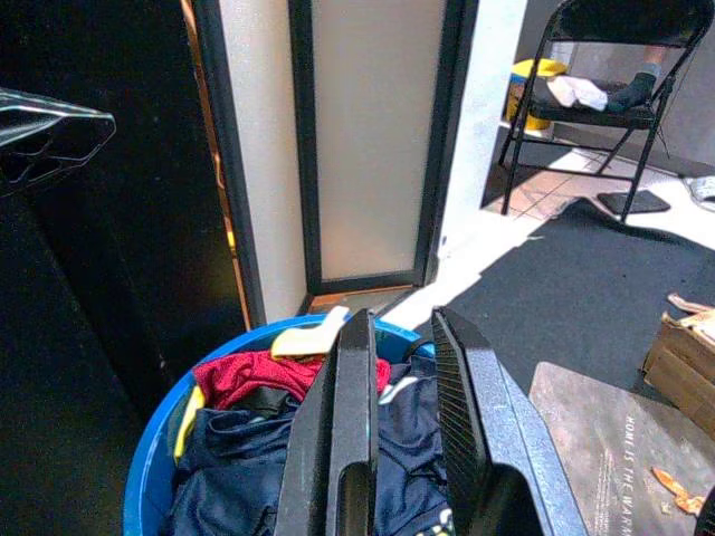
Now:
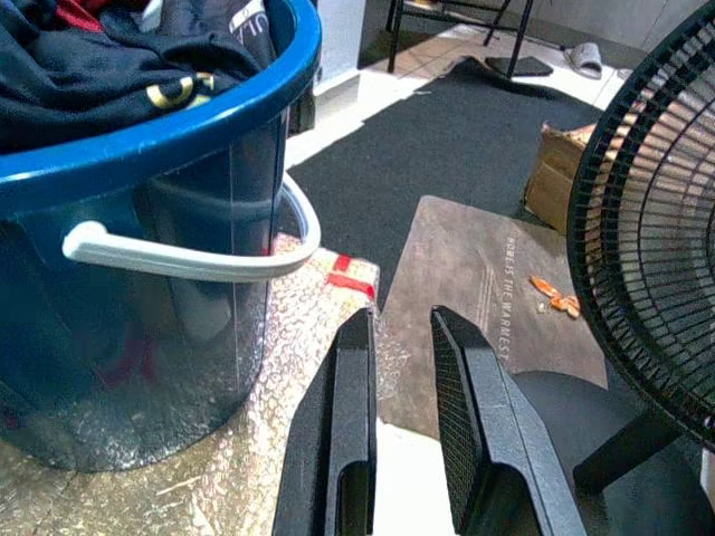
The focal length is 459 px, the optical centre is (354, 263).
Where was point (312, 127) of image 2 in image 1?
[434, 281]
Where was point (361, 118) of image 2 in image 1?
[478, 270]
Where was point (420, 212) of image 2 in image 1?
[536, 382]
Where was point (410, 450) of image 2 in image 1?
out of view
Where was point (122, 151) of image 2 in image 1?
out of view
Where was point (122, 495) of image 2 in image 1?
out of view
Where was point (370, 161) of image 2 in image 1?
[488, 320]
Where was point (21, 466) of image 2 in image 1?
out of view
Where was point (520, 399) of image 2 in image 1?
on the gripper
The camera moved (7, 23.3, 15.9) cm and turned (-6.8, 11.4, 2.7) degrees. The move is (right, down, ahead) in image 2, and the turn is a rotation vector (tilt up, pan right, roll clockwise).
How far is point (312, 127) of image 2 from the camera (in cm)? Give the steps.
In image 1: (434, 281)
Lens distortion: small
With the camera's turn undone = (434, 281) rotated by (6.8, -11.4, -2.7) degrees = (341, 225)
Parallax in y = 225 - 127 = 98 px
Pixels from centre = 225 - 263 = -38 px
Depth = (focal length * move down - pixels from centre * move ahead) / parallax = (459 * 23.3 - (-38) * 15.9) / 98 = (10694.7 - (-604.2)) / 98 = 11298.9 / 98 = 115.3 cm
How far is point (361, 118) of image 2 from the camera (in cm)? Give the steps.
In image 1: (478, 270)
Lens distortion: small
With the camera's turn undone = (478, 270) rotated by (6.8, -11.4, -2.7) degrees = (383, 212)
Parallax in y = 212 - 118 = 94 px
Pixels from centre = 212 - 263 = -51 px
Depth = (focal length * move down - pixels from centre * move ahead) / parallax = (459 * 23.3 - (-51) * 15.9) / 94 = (10694.7 - (-810.9)) / 94 = 11505.6 / 94 = 122.4 cm
